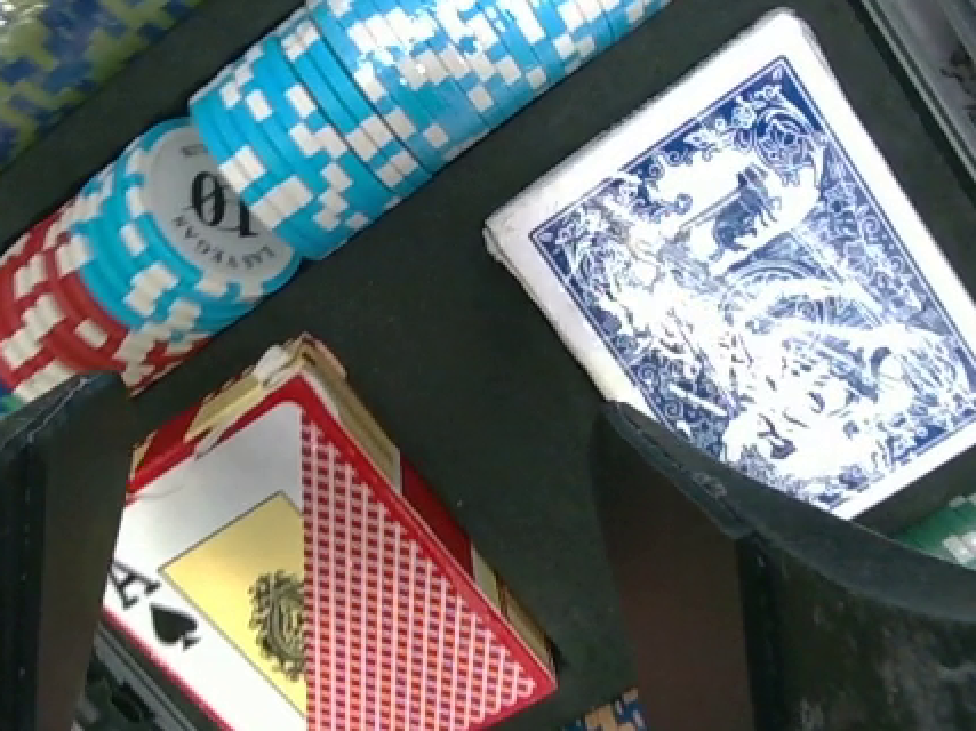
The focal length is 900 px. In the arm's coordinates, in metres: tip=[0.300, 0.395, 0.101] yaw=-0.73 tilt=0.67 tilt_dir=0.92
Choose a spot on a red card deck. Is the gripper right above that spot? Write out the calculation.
Red card deck: pixel (293, 574)
Spot straight below the gripper: (370, 374)
Error right in the picture ~ -0.016 m
Error up in the picture ~ -0.039 m
Picture right, in the arm's axes = (cos(yaw), sin(yaw)) = (cos(-0.73), sin(-0.73)) = (0.745, -0.667)
Picture up, in the arm's axes = (-sin(yaw), cos(yaw)) = (0.667, 0.745)
Move = error right * picture right + error up * picture up = -0.016 * (0.745, -0.667) + (-0.039) * (0.667, 0.745) = (-0.038, -0.018) m
Goal = tip + move = (0.300, 0.395) + (-0.038, -0.018) = (0.262, 0.377) m
Length of the move = sqrt((-0.038)**2 + (-0.018)**2) = 0.042 m
Lined up (within 0.02 m)? 0.042 >= 0.02, so no
